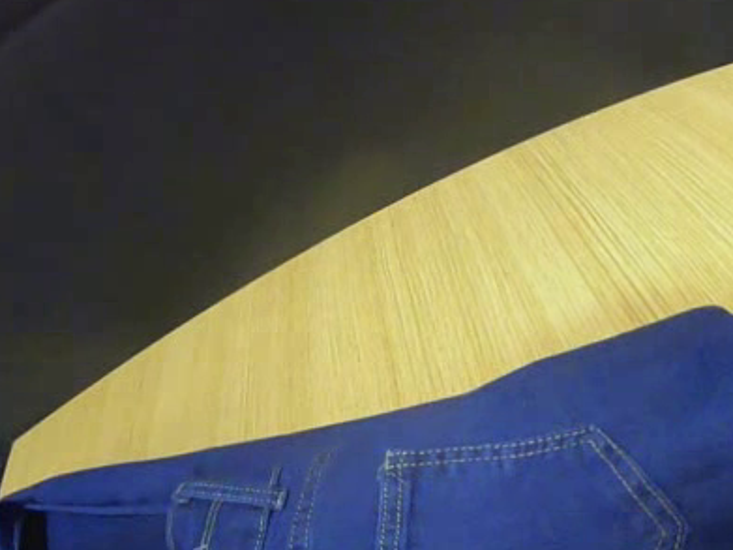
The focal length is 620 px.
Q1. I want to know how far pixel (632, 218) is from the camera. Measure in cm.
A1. about 35.1 cm

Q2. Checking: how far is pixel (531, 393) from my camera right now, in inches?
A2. about 9.5 in

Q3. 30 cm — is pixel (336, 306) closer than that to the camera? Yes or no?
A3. no

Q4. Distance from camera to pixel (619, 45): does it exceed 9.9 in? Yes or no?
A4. yes

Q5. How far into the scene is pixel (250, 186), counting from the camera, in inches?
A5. about 18.4 in

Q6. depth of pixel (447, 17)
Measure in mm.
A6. about 382 mm

